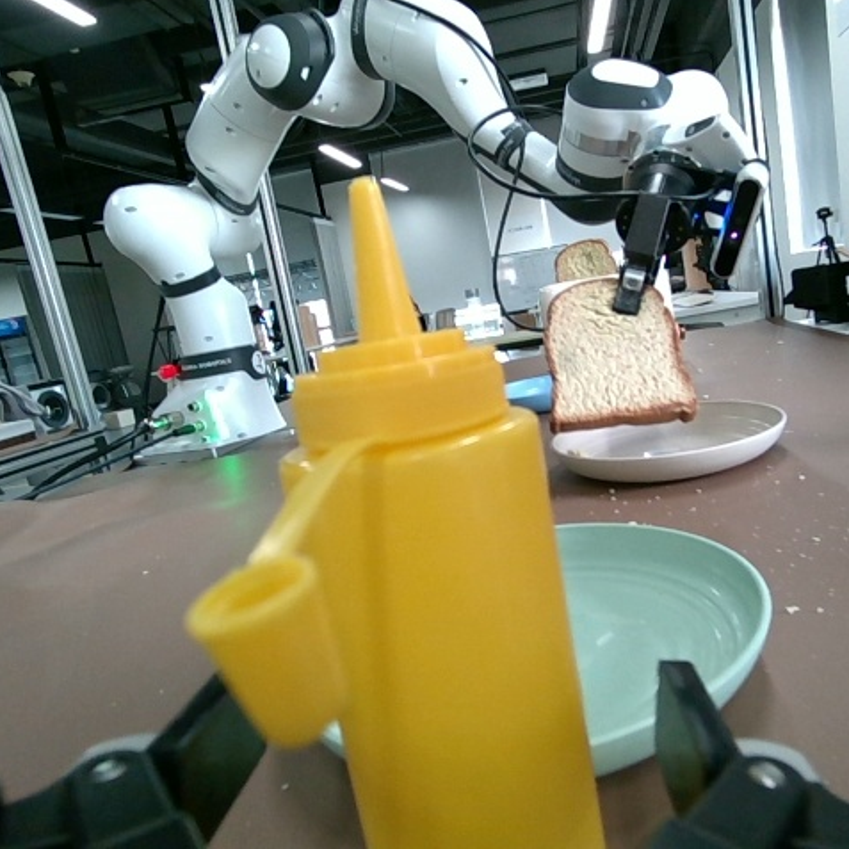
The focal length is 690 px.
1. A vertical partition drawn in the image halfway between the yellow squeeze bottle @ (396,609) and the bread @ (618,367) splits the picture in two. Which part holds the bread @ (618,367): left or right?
right
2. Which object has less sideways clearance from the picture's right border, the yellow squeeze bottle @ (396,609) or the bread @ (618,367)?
the bread
